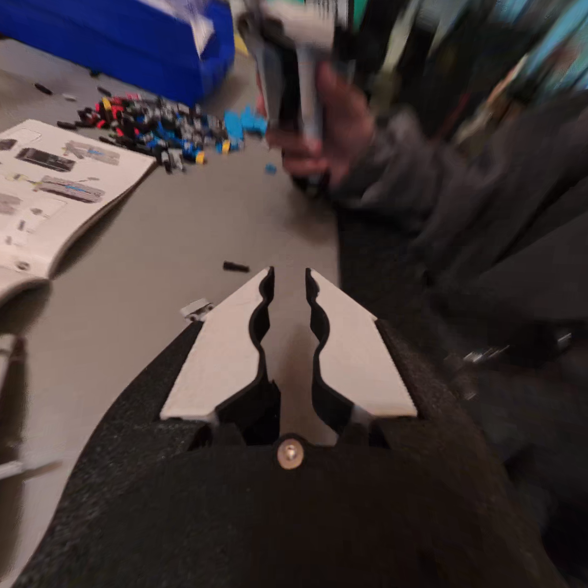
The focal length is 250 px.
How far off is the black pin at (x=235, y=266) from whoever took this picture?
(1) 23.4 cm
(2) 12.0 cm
(1) 23.4 cm
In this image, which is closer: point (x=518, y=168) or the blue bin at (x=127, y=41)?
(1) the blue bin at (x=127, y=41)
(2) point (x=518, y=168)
(2) point (x=518, y=168)
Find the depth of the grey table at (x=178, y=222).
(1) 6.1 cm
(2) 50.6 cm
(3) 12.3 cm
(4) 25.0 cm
(4) 25.0 cm
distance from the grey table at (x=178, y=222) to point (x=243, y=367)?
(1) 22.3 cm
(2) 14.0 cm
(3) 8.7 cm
(1) 22.3 cm
